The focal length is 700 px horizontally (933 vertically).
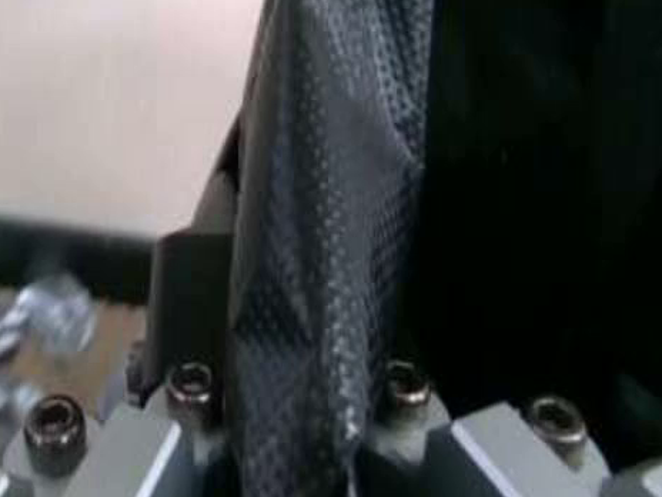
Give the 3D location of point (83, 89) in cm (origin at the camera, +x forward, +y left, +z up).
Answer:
(43.2, 16.1, 7.8)

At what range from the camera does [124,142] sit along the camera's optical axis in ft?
1.516

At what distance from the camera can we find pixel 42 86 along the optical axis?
0.423 meters

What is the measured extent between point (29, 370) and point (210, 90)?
19.6 centimetres

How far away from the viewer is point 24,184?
0.460 meters

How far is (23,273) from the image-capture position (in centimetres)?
49.2

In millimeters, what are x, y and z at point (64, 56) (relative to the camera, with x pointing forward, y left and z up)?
(417, 167, 91)

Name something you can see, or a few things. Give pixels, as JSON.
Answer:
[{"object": "bag", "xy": [320, 260]}]

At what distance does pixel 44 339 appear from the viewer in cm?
48.3

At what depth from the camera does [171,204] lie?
502 millimetres

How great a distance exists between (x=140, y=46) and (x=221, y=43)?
5.2 cm

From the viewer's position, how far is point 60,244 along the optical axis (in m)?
0.493

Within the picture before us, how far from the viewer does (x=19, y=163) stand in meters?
0.450
